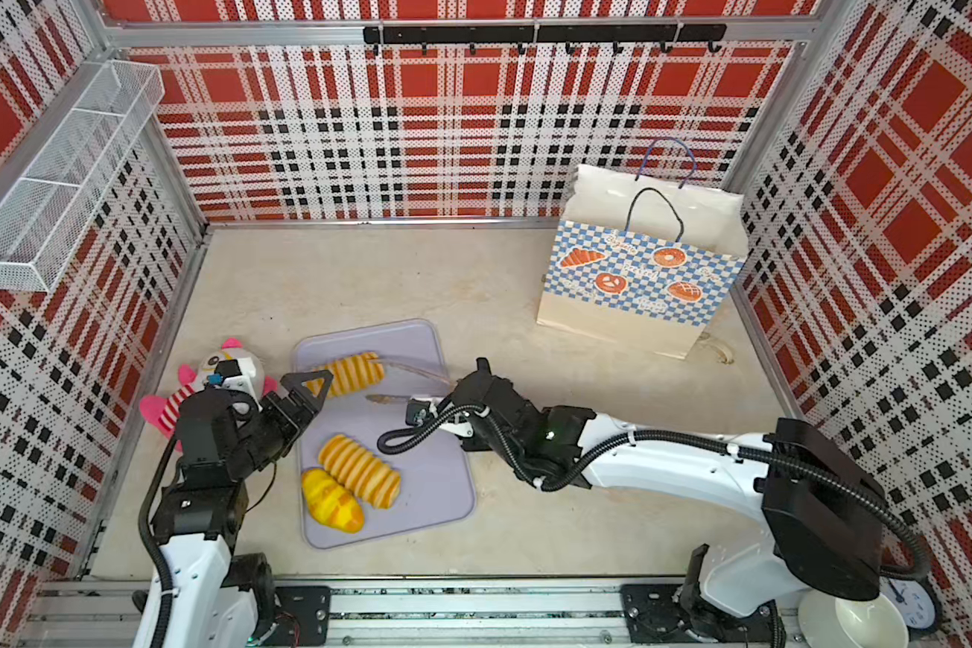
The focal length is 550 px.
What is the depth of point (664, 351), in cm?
100.8
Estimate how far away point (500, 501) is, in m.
0.853
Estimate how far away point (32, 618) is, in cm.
75.9
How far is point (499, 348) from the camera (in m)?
1.026
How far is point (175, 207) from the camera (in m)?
1.176
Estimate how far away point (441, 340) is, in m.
1.027
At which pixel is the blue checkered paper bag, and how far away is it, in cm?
(643, 258), 86.5 cm
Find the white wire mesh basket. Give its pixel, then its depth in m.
(27, 244), 0.692 m
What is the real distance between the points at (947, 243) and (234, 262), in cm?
120.0
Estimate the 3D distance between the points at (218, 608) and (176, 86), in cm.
85.6
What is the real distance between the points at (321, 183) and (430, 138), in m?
0.266
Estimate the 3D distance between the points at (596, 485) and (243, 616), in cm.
42.4
